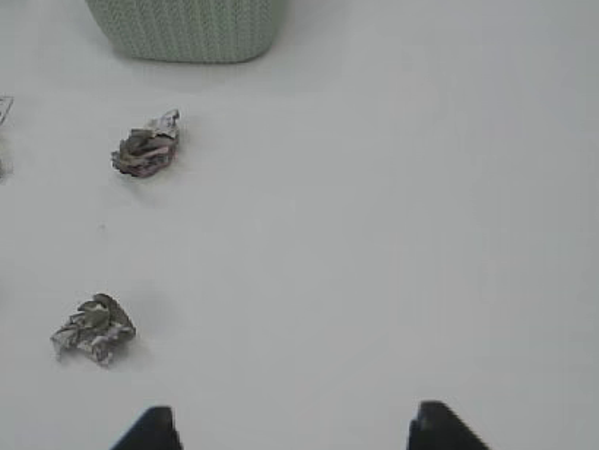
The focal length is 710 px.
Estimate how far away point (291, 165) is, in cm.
46.4
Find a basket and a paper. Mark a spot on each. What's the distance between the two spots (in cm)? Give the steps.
Basket: at (186, 10), depth ≈ 47.8 cm
Paper: at (92, 328), depth ≈ 36.5 cm
Gap across the image ≈ 20.4 cm
Depth gap = 47.8 - 36.5 = 11.3 cm
Straight-line distance = √(gap across the image² + depth gap²) = √(20.4² + 11.3²) = 23.3 cm
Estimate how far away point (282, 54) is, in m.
0.531
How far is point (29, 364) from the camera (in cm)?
37.8
